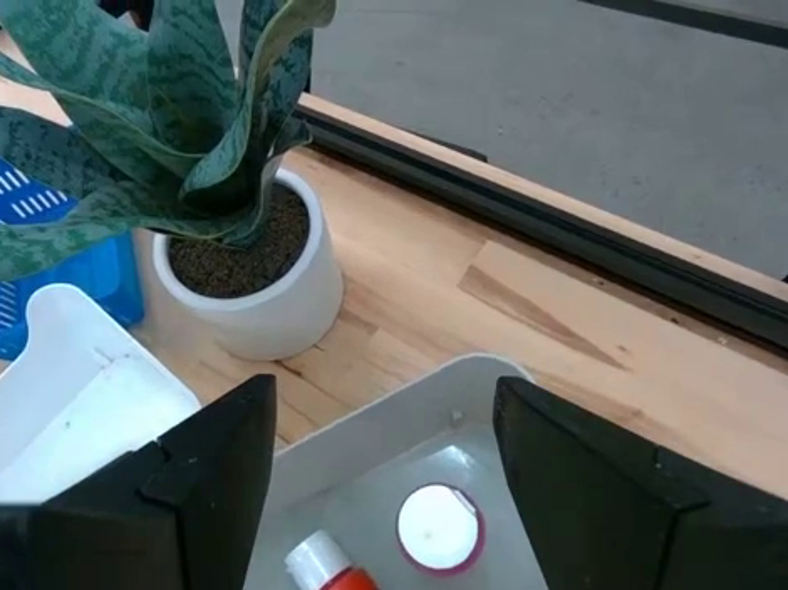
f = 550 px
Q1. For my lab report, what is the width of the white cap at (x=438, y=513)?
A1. ~2.6 centimetres

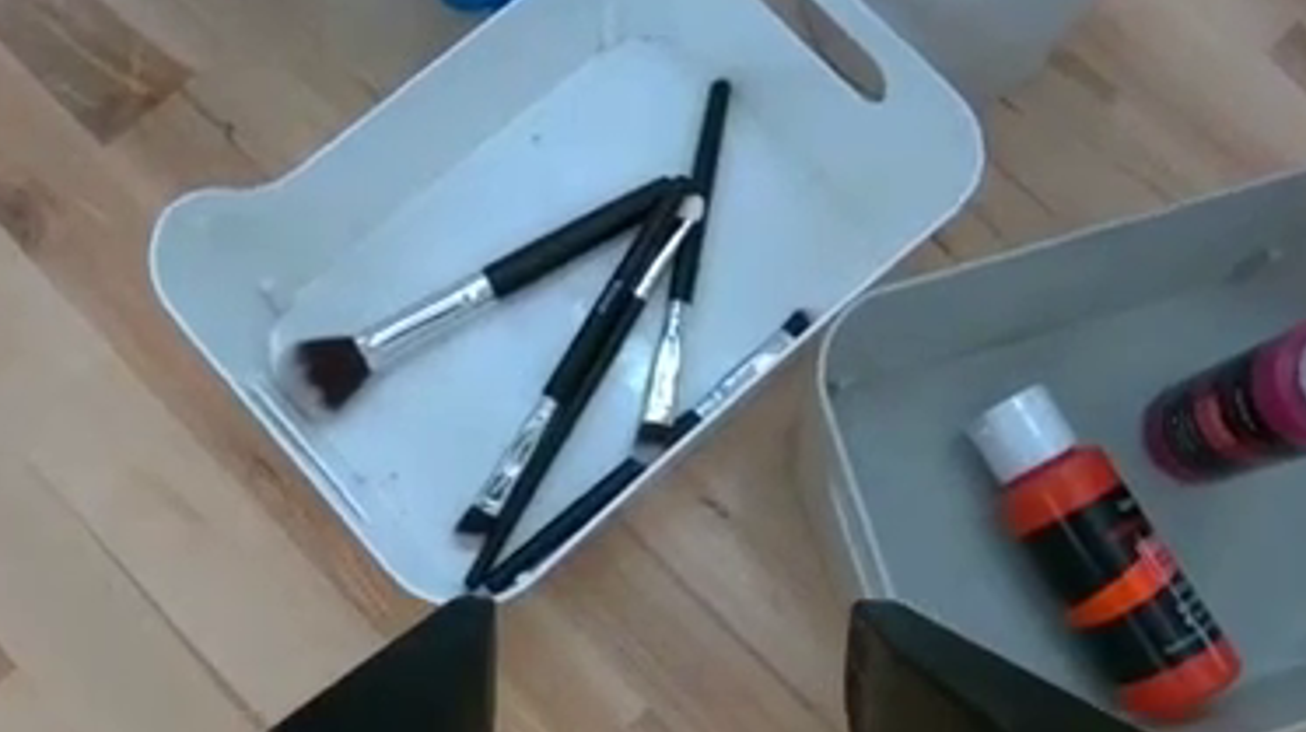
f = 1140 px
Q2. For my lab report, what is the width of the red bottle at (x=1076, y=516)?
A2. ~3.1 centimetres

